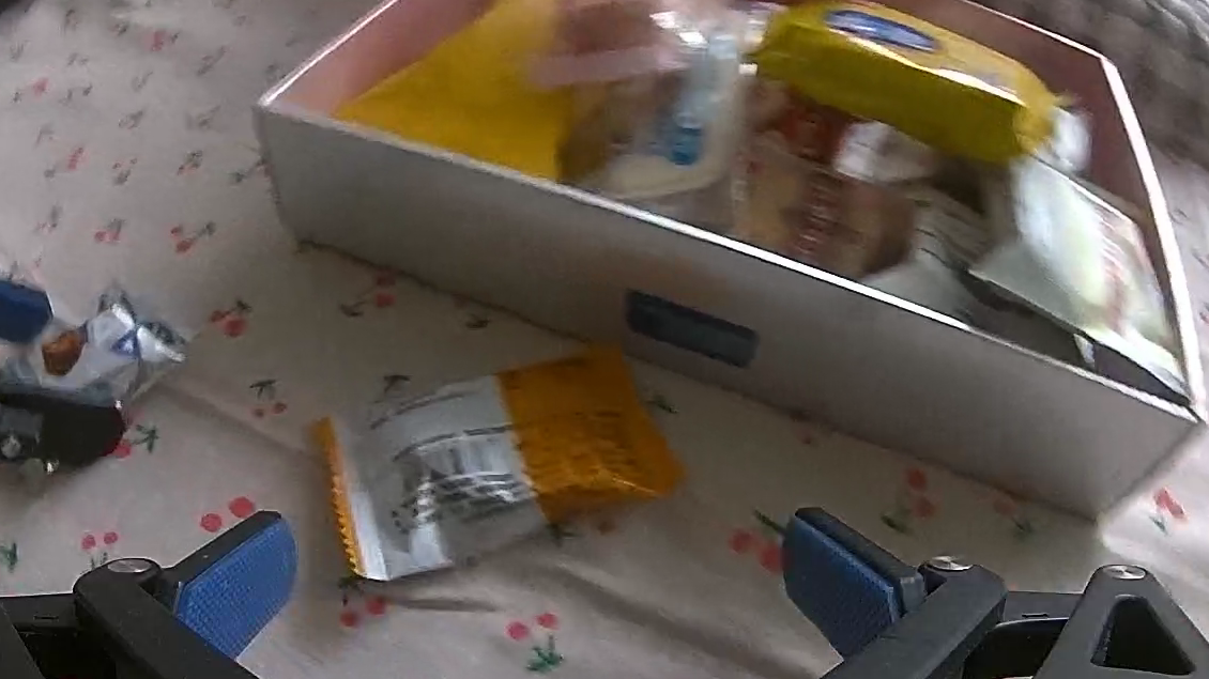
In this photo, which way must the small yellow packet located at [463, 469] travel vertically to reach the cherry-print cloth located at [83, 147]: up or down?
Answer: up
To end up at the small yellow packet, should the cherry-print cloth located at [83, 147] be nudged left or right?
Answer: right
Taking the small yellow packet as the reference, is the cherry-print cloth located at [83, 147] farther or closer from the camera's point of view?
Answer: farther
